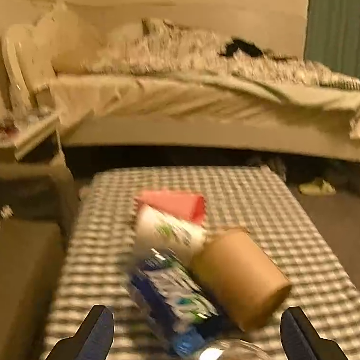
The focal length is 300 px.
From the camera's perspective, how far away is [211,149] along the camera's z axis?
180.4 cm

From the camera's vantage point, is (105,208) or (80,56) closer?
(105,208)

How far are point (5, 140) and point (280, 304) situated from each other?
3.626 ft

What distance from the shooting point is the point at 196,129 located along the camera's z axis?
1.506m

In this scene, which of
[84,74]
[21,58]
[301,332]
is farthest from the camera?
[84,74]

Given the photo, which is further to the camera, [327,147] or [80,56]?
[80,56]

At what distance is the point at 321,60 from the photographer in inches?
106.26

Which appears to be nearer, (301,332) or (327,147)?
(301,332)

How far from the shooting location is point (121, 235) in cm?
43.7

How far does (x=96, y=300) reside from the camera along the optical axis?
12.78 inches

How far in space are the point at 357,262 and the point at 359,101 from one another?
2.785 feet

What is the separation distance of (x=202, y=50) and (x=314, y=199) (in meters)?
1.157

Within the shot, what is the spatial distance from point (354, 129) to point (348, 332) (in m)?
1.459

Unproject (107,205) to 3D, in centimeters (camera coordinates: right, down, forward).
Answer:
(-12.8, 4.1, 51.2)

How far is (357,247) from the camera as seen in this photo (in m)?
1.206

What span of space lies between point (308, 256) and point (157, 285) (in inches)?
9.90

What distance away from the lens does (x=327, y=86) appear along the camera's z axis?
1.420 metres

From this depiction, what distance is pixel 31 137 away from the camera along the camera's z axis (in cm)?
111.6

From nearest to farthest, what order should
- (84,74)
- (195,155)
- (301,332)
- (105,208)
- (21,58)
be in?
(301,332) → (105,208) → (21,58) → (84,74) → (195,155)

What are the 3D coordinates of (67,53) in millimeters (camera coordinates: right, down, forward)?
(-724, -843, 1724)

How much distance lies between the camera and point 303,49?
2.651 m

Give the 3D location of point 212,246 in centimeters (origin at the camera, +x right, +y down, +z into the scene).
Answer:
(3.4, 7.0, 30.8)

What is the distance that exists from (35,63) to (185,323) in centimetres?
171.5
